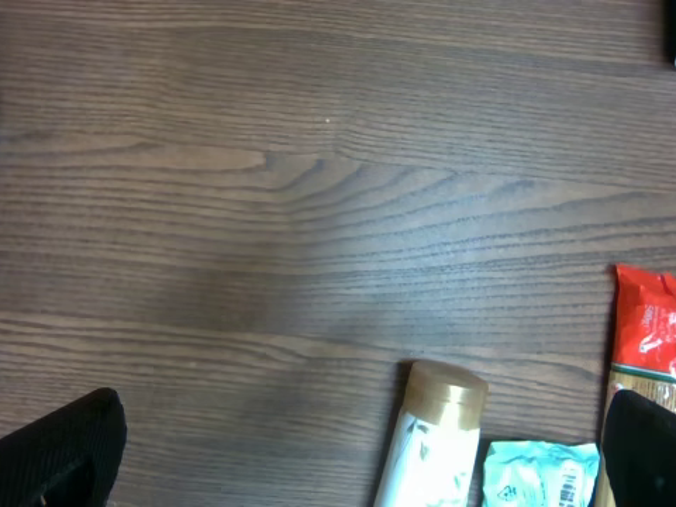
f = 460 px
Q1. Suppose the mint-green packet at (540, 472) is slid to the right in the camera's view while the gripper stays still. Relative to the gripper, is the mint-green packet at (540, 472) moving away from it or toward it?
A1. away from it

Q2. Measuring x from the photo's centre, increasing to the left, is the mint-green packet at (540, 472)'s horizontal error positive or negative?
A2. negative

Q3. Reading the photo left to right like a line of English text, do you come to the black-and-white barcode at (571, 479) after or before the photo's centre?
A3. after

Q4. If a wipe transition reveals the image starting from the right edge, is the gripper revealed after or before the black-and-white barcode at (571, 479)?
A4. after

